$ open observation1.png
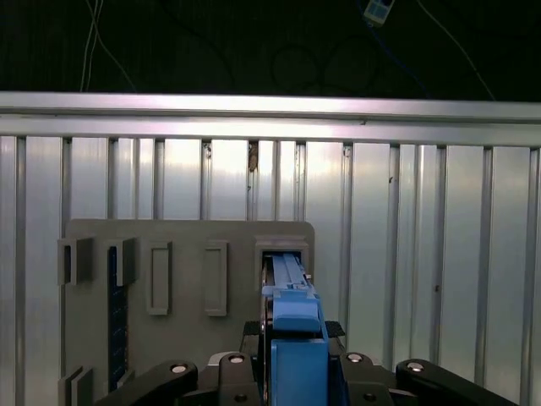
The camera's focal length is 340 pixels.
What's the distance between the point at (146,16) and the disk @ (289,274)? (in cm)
About 120.1 centimeters

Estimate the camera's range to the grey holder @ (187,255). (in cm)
About 27.6 centimeters

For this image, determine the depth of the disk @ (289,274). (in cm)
About 18.1 centimeters

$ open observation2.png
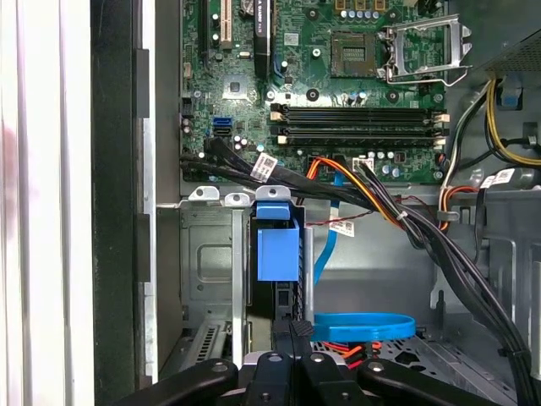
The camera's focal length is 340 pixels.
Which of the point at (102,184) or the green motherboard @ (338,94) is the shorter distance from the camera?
The point at (102,184)

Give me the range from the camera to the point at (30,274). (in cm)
About 32.1 centimeters

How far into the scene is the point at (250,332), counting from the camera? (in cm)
About 17.3 centimeters

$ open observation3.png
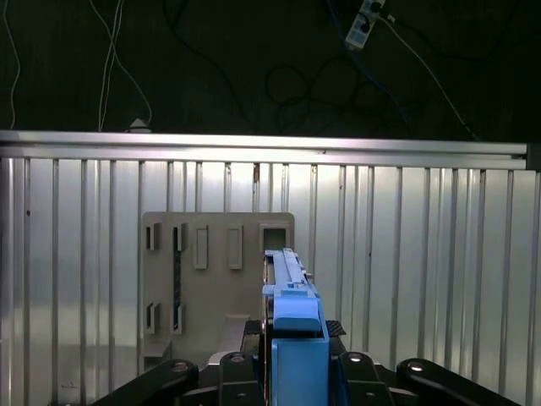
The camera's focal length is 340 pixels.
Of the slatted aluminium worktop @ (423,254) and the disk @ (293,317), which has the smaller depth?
The disk

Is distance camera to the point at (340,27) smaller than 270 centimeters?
Yes

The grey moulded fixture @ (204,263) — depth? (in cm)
About 45.1 centimeters

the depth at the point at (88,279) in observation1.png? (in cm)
About 27.3 centimeters

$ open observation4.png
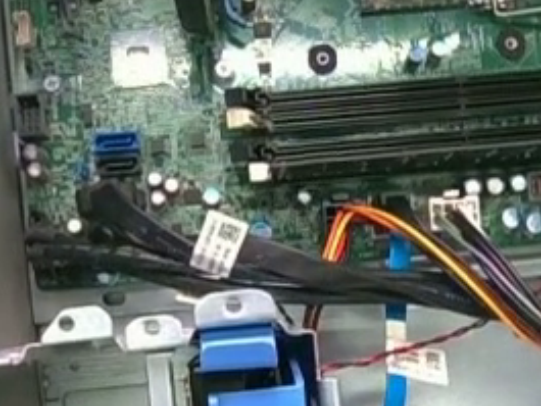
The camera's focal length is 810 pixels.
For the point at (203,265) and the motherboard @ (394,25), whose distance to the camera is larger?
The motherboard @ (394,25)

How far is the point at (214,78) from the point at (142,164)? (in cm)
About 4.4 centimeters

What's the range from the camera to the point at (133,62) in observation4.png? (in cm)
About 32.4 centimeters

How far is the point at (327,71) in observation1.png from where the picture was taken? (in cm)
About 108.7 centimeters

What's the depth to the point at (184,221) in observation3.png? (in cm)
About 45.7 centimeters

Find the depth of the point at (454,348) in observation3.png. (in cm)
About 47.5 centimeters

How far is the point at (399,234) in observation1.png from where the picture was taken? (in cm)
About 28.5 centimeters

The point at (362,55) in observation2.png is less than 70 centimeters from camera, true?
Yes

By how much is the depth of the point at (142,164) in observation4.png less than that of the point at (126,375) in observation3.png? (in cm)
15.6 centimeters

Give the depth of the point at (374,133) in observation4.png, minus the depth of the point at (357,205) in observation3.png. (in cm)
-15.4 centimeters

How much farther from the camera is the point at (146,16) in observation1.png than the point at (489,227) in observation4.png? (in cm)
77.3 centimeters

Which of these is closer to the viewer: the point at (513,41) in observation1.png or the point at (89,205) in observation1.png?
The point at (89,205) in observation1.png

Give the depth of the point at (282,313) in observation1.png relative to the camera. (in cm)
About 12.5 centimeters

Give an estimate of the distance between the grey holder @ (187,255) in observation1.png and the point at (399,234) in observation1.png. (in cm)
About 17.9 centimeters

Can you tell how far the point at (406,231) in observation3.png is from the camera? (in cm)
About 47.2 centimeters

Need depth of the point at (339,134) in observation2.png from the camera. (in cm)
About 29.8 centimeters

